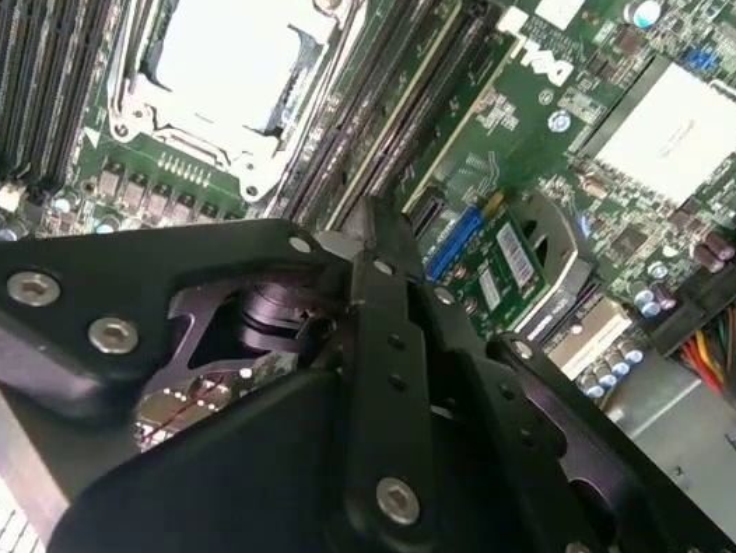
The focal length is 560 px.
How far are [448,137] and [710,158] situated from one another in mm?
104

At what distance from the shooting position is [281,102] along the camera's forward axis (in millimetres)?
202

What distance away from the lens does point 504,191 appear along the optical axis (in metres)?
0.231

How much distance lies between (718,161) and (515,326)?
10.7cm

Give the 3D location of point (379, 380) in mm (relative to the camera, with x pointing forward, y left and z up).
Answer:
(83, -2, -15)

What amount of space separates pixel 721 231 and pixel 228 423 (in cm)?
24.4

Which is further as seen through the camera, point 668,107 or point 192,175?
point 192,175

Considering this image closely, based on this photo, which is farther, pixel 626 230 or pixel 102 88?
pixel 626 230

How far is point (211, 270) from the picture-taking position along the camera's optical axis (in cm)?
9.3

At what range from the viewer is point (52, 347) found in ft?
0.210

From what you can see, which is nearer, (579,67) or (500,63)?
(500,63)

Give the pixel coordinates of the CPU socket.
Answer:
(238,53)

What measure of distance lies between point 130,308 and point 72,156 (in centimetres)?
17.6

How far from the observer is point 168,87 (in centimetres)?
19.7

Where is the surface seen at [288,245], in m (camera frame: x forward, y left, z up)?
(0.117, 0.017, 0.007)

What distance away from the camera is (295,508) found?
0.065 metres

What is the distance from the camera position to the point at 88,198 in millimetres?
229

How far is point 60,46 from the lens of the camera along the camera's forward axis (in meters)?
0.190
